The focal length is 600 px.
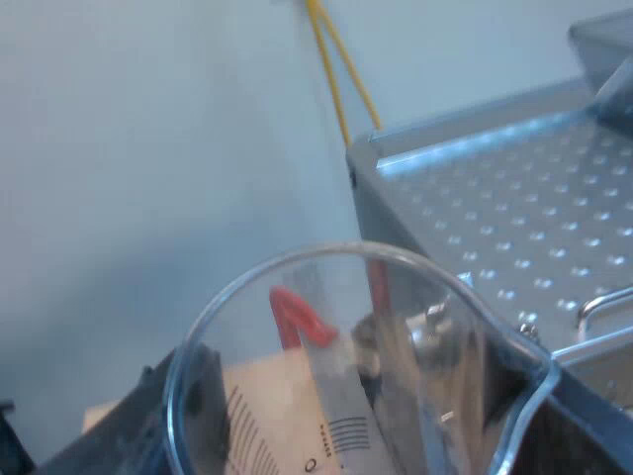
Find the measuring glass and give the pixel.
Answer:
[297, 395]

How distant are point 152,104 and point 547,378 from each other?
105.7 centimetres

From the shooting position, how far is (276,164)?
1.16 m

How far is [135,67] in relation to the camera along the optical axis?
1019 millimetres

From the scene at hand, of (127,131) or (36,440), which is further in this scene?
(36,440)

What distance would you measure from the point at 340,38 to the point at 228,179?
33.2 centimetres

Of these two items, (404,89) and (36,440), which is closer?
(404,89)

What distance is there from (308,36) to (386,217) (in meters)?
0.79

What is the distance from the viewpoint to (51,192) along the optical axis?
1.09 metres

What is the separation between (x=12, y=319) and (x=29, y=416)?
24.9 centimetres

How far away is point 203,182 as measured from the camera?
114.4 cm

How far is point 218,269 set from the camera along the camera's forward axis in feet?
4.08

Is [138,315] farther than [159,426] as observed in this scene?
Yes

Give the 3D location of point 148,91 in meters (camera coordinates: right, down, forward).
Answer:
(-0.303, -0.278, 1.043)

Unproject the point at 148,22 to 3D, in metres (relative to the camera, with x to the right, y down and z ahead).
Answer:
(-0.287, -0.376, 0.988)

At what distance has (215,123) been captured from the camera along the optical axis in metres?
1.09

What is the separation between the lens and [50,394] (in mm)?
1292

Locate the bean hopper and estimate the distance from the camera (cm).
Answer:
[605, 45], 35.1 cm

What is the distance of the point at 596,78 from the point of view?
0.38m
